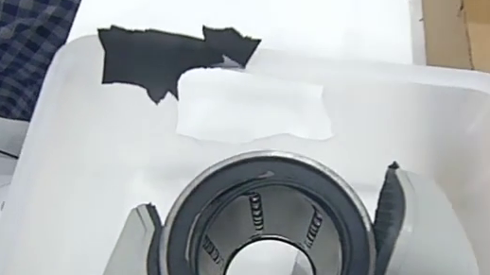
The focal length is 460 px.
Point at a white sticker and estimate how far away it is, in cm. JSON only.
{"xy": [248, 105], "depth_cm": 21.0}
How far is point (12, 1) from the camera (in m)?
0.470
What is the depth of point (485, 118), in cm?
19.5
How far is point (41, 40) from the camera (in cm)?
50.3
